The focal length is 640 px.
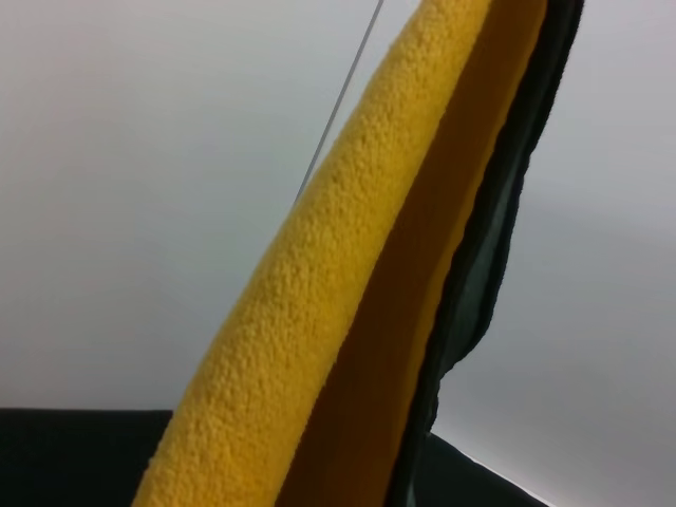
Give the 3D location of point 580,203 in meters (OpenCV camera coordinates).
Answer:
(0.325, -0.069, 0.846)

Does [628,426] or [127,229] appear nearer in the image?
[127,229]

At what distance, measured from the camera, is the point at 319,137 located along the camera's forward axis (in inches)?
23.36

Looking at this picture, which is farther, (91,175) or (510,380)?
(510,380)

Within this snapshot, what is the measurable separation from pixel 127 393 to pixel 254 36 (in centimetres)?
30.0

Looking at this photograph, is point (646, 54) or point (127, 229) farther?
point (646, 54)

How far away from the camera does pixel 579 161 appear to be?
2.813 feet

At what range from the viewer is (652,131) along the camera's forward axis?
0.82 meters

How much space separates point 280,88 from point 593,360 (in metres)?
0.52

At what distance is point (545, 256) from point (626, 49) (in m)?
0.29

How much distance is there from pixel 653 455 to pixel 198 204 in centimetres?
60.3

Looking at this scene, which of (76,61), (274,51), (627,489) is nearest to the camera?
(76,61)

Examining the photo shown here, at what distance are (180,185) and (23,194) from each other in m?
0.12

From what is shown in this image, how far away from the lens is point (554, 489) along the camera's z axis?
0.79m

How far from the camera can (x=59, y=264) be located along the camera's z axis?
0.44 meters

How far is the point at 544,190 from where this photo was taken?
0.87 metres

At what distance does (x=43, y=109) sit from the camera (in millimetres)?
410

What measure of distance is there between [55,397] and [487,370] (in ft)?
1.84

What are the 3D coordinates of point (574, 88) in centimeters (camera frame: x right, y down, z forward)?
(32.9, -22.8, 88.0)

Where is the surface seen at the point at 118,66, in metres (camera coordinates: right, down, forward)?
(-0.143, -0.128, 0.437)

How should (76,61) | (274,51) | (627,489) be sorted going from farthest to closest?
(627,489)
(274,51)
(76,61)

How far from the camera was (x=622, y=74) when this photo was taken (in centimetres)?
85.5

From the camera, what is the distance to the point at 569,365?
0.81 m
